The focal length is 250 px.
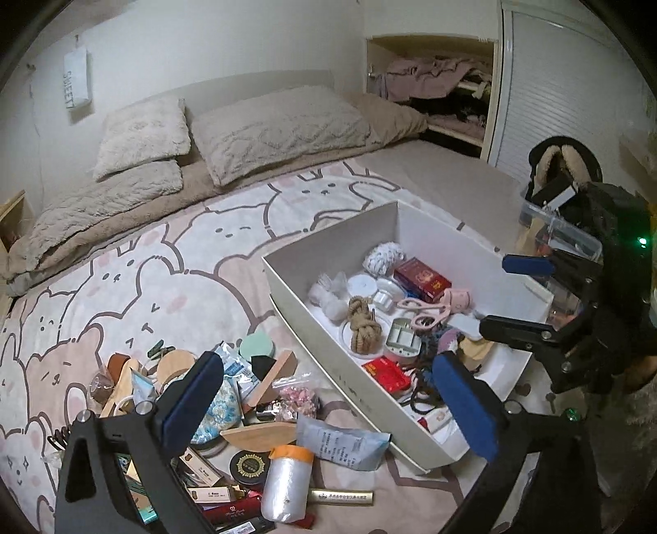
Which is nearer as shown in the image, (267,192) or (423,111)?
(267,192)

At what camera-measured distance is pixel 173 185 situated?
0.654 metres

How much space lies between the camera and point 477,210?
601 mm

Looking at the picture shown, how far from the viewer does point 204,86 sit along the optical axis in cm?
77.6

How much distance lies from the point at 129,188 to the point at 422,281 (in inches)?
34.32

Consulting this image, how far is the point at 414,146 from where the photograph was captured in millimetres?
1002

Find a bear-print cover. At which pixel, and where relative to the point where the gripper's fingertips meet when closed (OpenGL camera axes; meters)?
(144, 288), offset (-0.388, 0.020, -0.308)

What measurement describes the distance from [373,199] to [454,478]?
2.122 feet

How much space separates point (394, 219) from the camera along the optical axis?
43.9 cm

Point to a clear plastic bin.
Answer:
(559, 234)

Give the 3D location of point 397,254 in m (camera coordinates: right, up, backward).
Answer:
(0.130, 0.049, -0.441)

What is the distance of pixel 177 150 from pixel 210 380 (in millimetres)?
930

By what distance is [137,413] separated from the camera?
0.192 feet

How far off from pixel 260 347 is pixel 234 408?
4.09 inches

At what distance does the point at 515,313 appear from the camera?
30.1cm

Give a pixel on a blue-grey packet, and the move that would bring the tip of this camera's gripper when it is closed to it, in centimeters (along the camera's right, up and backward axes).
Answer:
(341,448), offset (1.7, -13.8, -8.9)

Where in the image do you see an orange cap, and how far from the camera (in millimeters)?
[293,452], 213 millimeters

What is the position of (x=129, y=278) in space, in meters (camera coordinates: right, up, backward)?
(-0.458, 0.007, -0.461)

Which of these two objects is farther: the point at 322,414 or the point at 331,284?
the point at 331,284

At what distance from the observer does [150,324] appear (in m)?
0.375

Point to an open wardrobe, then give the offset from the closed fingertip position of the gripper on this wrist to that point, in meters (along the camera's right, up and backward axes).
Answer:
(444,82), offset (0.554, 0.963, -0.675)

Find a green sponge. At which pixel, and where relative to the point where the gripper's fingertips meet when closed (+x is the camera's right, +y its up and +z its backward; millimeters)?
(257,345), offset (-98, -57, -213)

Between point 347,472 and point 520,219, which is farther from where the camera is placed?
point 520,219
